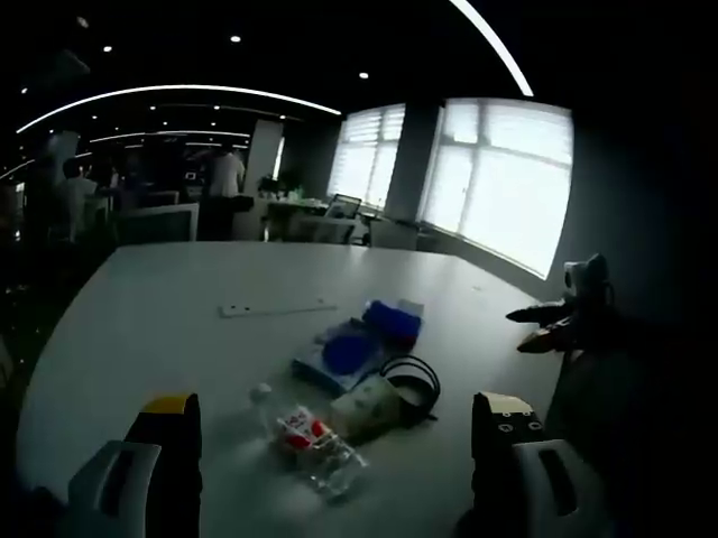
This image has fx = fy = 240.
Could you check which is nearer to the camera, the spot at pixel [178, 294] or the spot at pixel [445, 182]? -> the spot at pixel [178, 294]
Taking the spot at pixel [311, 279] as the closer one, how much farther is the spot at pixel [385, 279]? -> 11.3 cm
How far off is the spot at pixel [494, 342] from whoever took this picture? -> 55.5 cm
